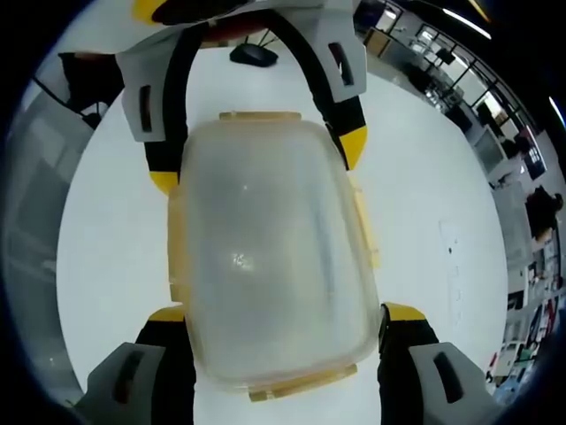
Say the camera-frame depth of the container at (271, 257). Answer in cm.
About 14.0 cm from the camera.
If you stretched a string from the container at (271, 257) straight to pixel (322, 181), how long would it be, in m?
Best guess: 0.080 m.
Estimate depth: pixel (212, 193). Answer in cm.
Approximately 14.5 cm.
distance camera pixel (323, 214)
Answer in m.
Approximately 0.157 m.
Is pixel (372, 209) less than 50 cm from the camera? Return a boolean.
true
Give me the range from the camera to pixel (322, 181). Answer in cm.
The depth is 16.3 cm.
